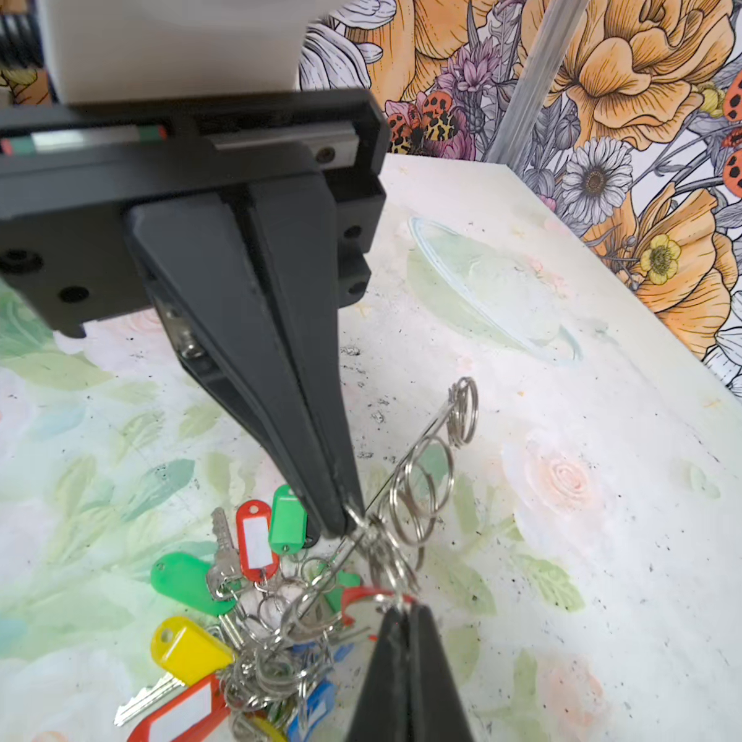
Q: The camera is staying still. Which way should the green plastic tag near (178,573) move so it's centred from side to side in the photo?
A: Right.
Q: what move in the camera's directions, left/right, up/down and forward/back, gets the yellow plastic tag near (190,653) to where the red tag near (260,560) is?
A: Right: 2.0cm, up: 2.8cm, forward: 4.2cm.
